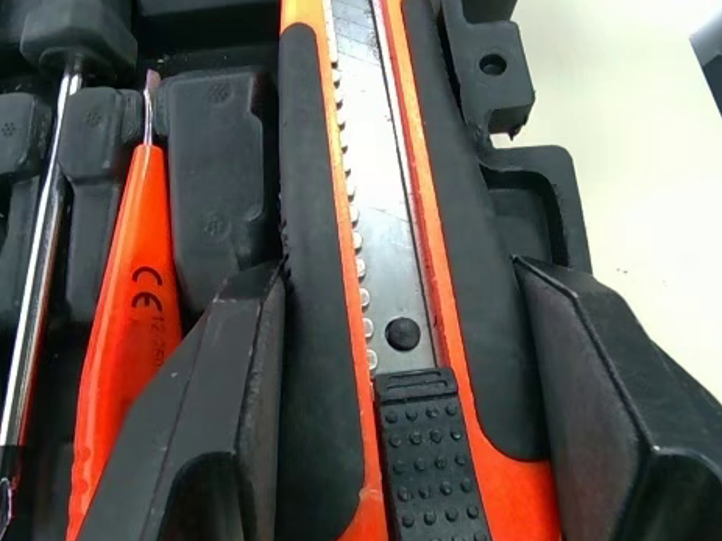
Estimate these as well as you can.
sensor-to-point [191, 67] distance - 5.2 in
camera depth of point [237, 83] - 4.7 in
point [176, 424]–point [237, 83] distance - 3.0 in
point [176, 424] distance from viewpoint - 2.4 in
closest to lens, point [95, 440] or point [621, 176] - point [95, 440]
camera range to point [211, 268] - 4.2 in
estimated depth of point [463, 5] - 4.6 in
